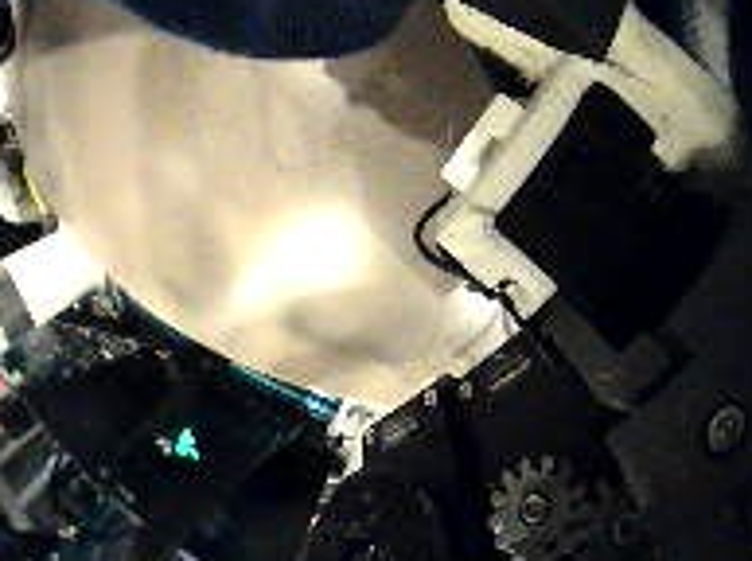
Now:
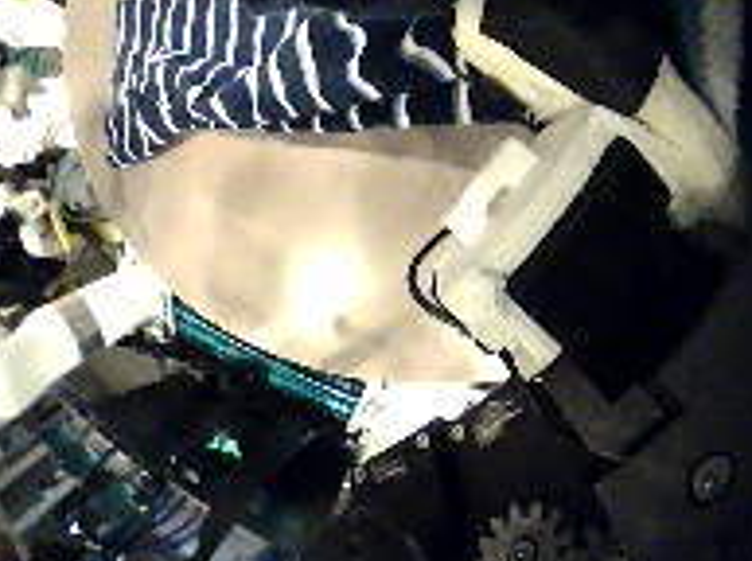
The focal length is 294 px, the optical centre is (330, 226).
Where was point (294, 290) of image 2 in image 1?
[222, 260]
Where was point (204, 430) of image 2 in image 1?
[144, 434]
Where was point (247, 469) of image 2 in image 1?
[211, 472]
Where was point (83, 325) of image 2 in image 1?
[7, 302]
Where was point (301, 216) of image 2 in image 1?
[220, 127]
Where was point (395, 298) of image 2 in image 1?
[392, 281]
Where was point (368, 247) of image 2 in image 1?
[339, 181]
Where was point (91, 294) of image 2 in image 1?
[18, 263]
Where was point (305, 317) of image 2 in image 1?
[245, 304]
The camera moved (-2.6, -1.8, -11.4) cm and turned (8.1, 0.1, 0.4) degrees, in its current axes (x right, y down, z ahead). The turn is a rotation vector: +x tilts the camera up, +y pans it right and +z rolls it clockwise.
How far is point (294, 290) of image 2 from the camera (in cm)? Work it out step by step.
Same point in image 1: (222, 260)
Lens distortion: small
With the camera's turn undone = (222, 260) rotated by (-8.1, -0.1, -0.4) degrees = (219, 304)
Disparity in x = 219 − 294 = -75 px
Pixels from centre = 219 − 330 = -111 px
Depth = (focal length × move right − pixels from centre × move ahead) / disparity = (294 × (-2.6) − (-111) × (-11.4)) / (-75) = (-764.4 − 1265.4) / (-75) = -2029.8 / (-75) = 27.1 cm
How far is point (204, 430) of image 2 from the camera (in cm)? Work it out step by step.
Same point in image 1: (144, 434)
Lens distortion: too large to triangulate
Depth ≈ 30.4 cm
